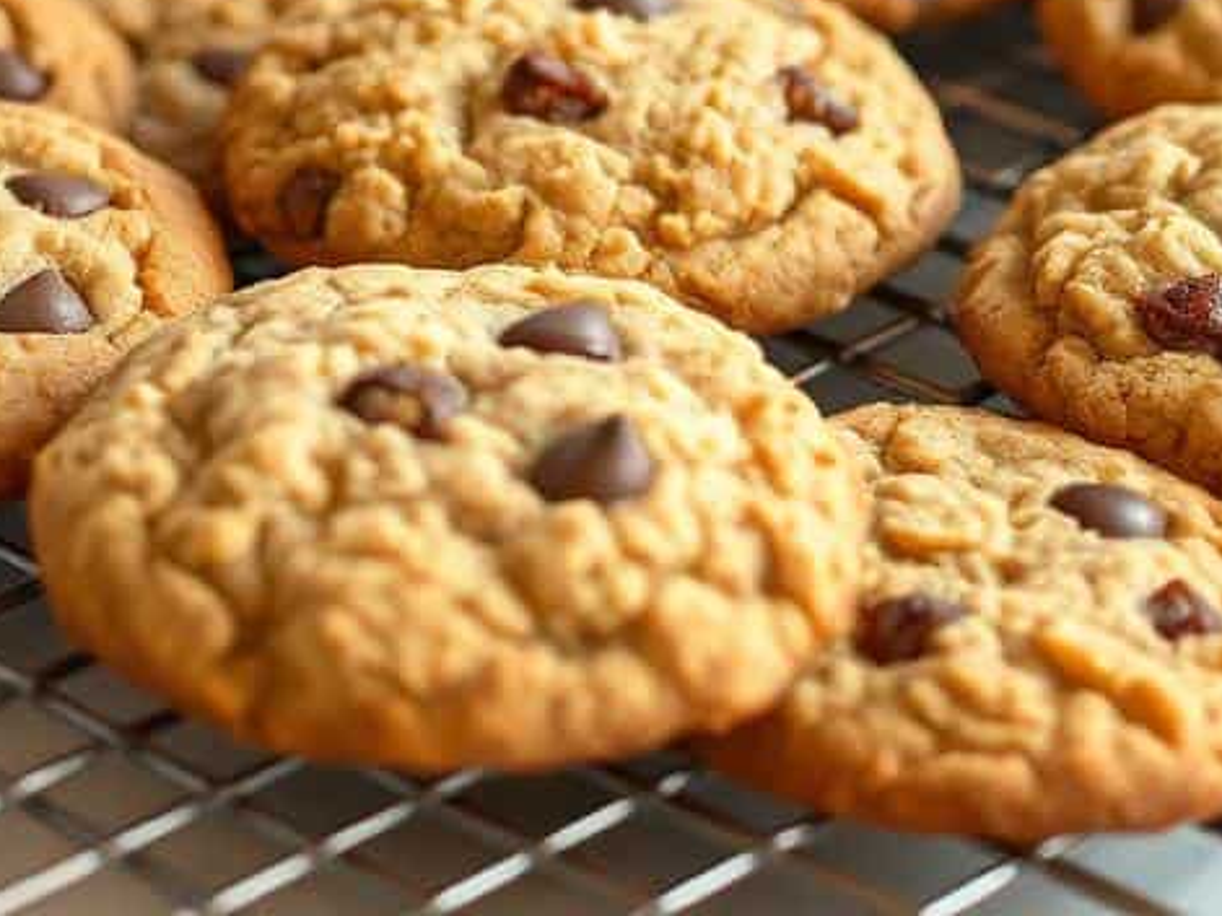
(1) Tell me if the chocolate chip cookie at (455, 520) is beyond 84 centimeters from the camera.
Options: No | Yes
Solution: No
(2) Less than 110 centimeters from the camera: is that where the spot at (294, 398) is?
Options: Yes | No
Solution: Yes
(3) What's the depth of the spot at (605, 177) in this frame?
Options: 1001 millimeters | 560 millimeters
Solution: 560 millimeters
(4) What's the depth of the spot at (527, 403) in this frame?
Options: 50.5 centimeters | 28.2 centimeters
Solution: 50.5 centimeters
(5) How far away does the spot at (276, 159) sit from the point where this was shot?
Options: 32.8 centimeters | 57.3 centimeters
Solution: 57.3 centimeters
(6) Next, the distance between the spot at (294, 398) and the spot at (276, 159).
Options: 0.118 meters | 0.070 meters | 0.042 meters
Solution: 0.070 meters
